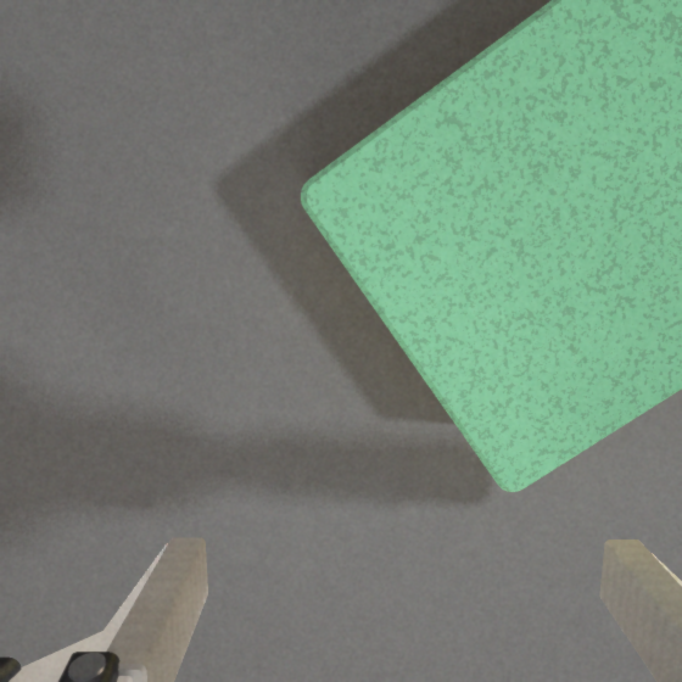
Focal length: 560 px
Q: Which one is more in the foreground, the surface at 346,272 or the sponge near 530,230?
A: The sponge near 530,230.
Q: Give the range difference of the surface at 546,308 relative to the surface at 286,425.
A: About -4.1 centimeters.
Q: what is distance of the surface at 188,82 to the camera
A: About 12.1 centimeters.
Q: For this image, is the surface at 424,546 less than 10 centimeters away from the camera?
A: No.
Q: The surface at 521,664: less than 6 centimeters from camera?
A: No.
